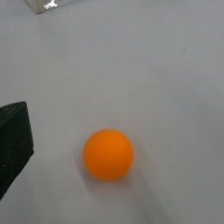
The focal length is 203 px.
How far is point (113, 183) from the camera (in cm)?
17.0
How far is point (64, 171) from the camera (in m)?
0.173
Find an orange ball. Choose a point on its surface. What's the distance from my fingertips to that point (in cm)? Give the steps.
Where the fingertips would meet: pixel (132, 127), depth ~ 11.2 cm
Orange ball: pixel (107, 154), depth ~ 14.9 cm
Ahead = object depth - fingertip depth = 14.9 - 11.2 = 3.7 cm
Right of the fingertips ~ -1.5 cm
Down from the fingertips ~ 2.3 cm
Straight-line distance = sqrt(ahead**2 + right**2 + down**2) = sqrt(3.7**2 + (-1.5)**2 + 2.3**2) = 4.6 cm
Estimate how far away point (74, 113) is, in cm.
20.0
